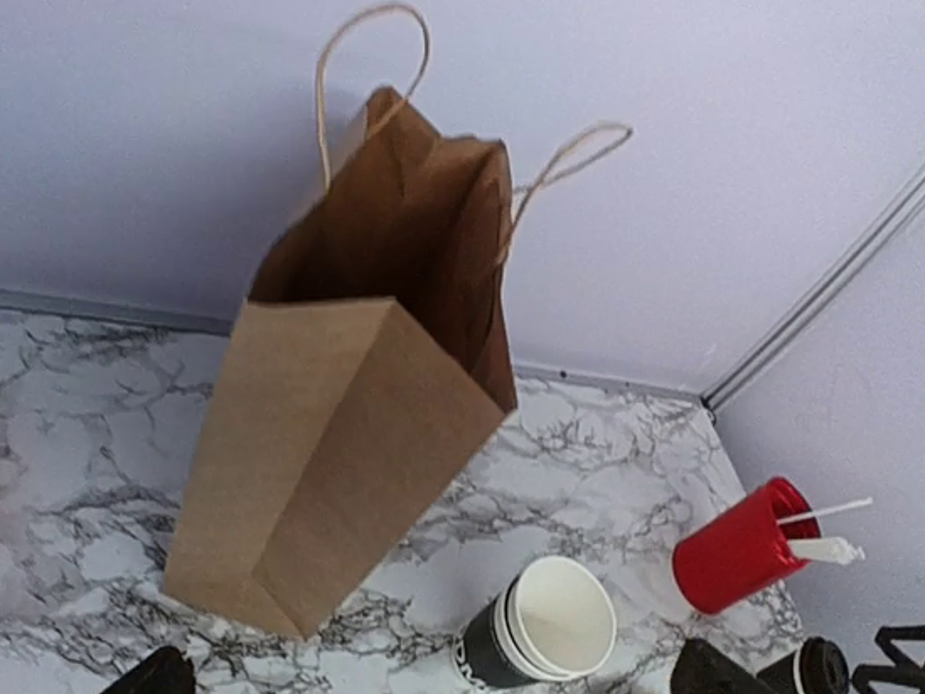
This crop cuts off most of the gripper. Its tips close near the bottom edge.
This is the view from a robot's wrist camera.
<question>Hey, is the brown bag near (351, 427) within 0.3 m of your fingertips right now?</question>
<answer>yes</answer>
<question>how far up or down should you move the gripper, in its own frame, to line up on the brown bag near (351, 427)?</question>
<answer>down: 0.030 m</answer>
